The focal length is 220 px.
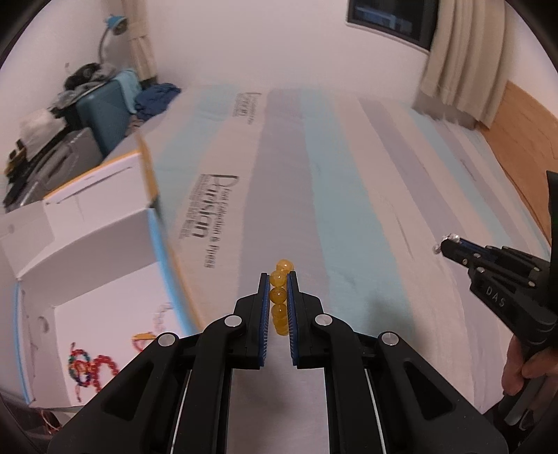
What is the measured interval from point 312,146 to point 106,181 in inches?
23.02

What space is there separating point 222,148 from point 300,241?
38.4cm

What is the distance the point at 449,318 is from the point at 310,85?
1094mm

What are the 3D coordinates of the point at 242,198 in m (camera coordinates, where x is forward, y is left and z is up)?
(0.457, 0.075, 0.067)

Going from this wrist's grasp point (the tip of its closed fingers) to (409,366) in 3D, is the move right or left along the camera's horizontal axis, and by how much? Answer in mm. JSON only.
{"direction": "right", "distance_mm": 40}

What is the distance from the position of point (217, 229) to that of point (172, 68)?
101.2 cm

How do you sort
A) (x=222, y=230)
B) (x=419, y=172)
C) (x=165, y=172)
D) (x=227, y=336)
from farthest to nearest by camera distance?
(x=419, y=172) → (x=165, y=172) → (x=222, y=230) → (x=227, y=336)

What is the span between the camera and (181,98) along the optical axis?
31.58 inches

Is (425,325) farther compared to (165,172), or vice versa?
(165,172)

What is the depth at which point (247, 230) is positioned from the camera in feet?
1.311

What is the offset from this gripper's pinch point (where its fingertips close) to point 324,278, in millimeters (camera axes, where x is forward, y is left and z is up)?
(211, -77, -47)

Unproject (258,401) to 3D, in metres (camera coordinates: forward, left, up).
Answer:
(0.217, 0.025, -0.228)

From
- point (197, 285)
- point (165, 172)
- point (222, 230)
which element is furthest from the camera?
point (165, 172)

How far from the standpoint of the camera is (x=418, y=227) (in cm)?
42.7

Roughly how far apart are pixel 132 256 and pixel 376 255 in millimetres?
438

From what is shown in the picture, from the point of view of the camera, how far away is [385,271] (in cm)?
35.3

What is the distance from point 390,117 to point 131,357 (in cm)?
118.1

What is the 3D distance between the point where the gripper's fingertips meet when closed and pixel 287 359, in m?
0.192

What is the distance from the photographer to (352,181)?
520 mm

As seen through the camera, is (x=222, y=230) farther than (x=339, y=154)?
No

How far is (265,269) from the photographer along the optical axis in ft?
1.144

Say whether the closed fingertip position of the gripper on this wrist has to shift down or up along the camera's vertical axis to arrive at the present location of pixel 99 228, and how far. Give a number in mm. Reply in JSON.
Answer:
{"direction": "up", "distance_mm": 36}

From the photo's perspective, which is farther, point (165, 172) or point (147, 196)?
point (165, 172)

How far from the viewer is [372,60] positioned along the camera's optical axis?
74.7 cm

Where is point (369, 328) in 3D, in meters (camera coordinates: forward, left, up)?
(0.287, -0.143, -0.154)

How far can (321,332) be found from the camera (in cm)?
6.7

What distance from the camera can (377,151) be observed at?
63.3cm
